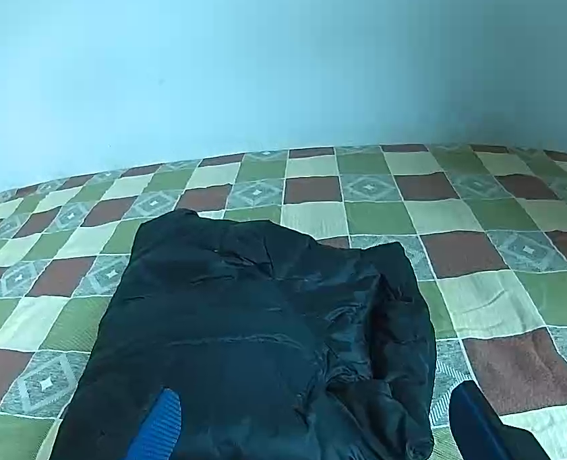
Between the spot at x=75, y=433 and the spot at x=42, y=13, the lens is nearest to the spot at x=75, y=433.
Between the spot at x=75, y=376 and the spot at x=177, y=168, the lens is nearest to the spot at x=75, y=376.
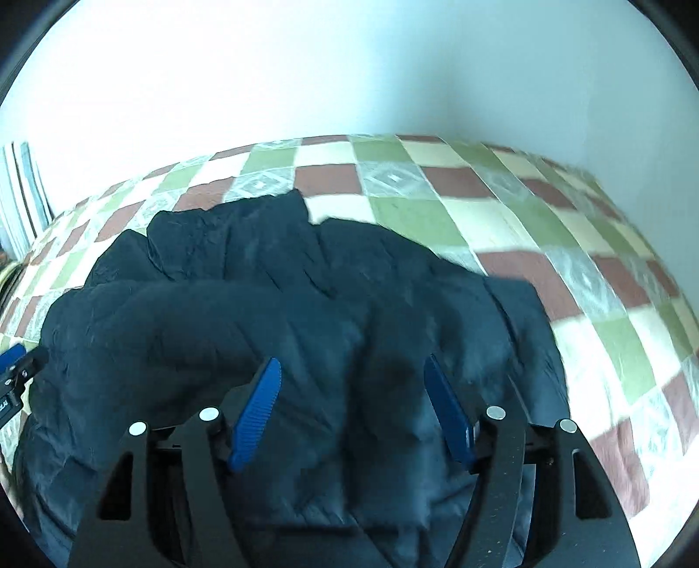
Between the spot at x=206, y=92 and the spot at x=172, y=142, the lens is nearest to the spot at x=206, y=92.
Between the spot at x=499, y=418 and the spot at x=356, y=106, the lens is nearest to the spot at x=499, y=418.
